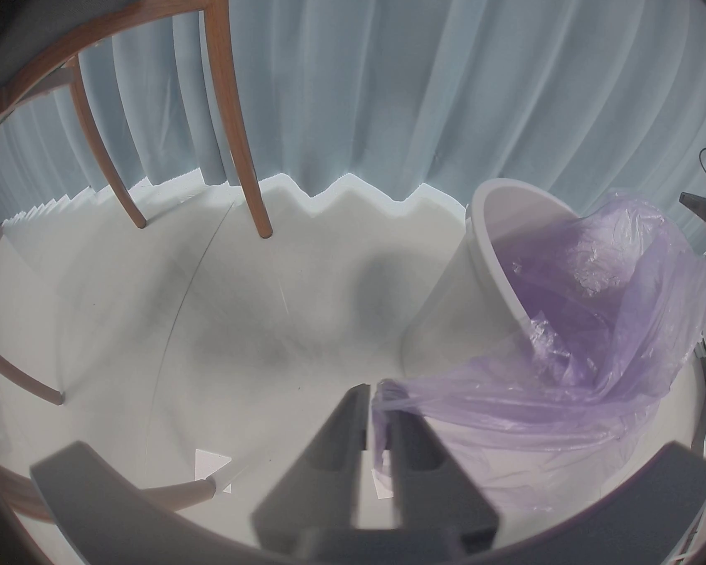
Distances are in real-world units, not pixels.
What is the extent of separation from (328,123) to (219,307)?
0.379 meters

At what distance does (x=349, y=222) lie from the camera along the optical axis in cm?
45.7

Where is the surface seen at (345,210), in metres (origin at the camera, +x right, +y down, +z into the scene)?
(-0.017, -0.166, 0.478)

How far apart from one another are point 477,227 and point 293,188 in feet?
1.637

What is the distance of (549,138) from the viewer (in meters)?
0.309

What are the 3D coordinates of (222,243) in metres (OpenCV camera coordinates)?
(-0.264, -0.076, 0.398)

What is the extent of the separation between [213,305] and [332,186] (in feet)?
1.256

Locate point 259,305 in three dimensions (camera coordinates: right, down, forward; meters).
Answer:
(-0.151, 0.038, 0.336)

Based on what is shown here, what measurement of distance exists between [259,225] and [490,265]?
1.277ft

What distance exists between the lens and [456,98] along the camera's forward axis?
12.77 inches

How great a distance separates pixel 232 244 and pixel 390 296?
323mm

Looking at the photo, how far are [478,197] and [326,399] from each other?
0.287 m

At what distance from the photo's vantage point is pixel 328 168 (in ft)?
1.437

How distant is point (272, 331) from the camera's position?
31.6 centimetres

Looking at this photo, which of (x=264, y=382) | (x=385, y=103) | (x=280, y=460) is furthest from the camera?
(x=385, y=103)

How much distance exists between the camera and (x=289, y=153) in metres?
0.432

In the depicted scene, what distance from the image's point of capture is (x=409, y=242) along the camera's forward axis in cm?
44.1

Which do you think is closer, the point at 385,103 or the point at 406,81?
the point at 406,81

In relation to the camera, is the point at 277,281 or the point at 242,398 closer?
the point at 242,398

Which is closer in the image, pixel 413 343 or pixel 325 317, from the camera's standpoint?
pixel 413 343

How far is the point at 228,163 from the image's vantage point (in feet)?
1.257

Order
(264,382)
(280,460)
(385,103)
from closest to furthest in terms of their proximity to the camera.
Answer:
(280,460) < (264,382) < (385,103)

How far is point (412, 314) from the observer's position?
0.352 meters
